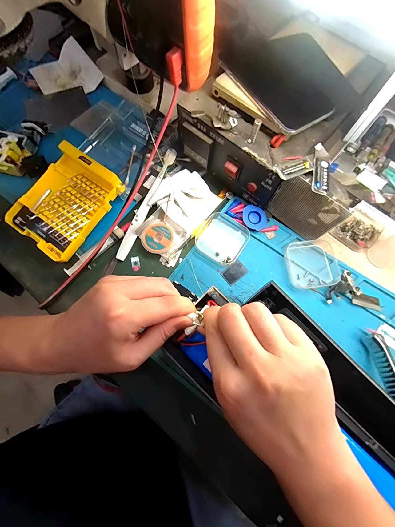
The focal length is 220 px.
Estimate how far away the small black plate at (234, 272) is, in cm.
30.0
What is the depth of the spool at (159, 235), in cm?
30.6
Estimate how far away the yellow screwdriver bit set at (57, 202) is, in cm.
29.9
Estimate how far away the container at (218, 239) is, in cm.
31.1
